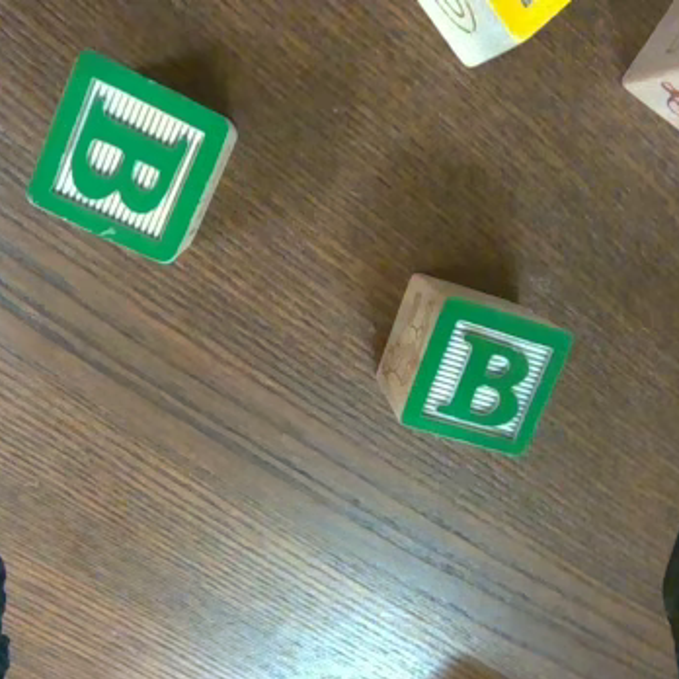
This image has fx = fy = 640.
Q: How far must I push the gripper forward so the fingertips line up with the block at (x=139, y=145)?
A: 5.2 cm ahead.
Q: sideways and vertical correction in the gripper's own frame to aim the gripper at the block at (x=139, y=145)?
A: Go 3.2 cm to the left and 5.5 cm up.
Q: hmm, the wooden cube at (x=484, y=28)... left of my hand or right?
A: Pretty sure it's right.
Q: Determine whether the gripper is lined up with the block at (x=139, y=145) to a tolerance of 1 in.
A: no
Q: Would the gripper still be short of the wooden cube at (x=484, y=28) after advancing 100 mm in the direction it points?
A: no
